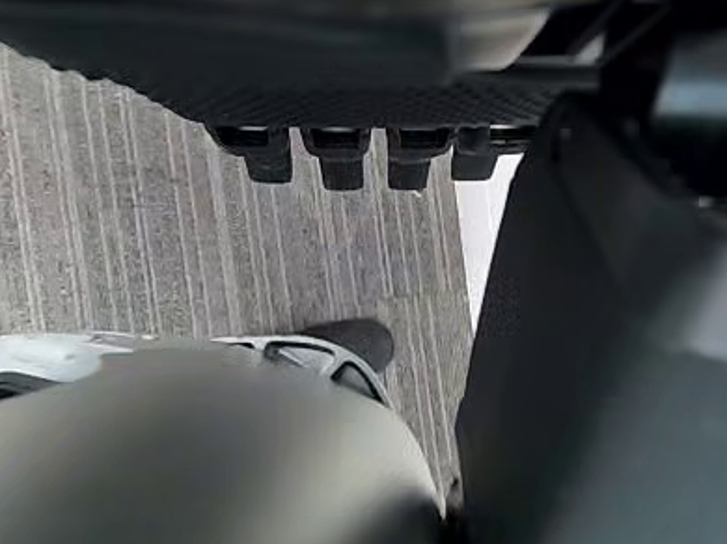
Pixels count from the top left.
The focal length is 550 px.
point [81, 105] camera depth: 59 centimetres
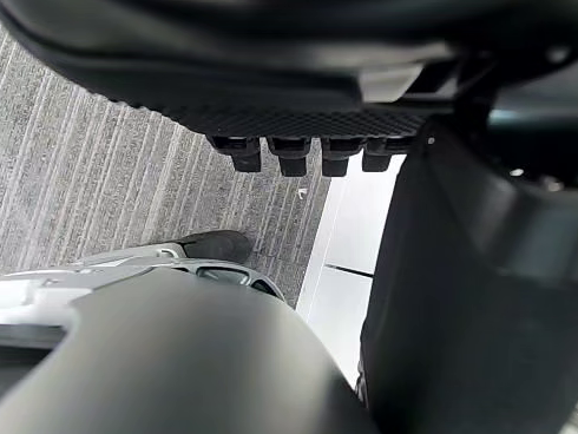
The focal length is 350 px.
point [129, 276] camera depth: 13 centimetres
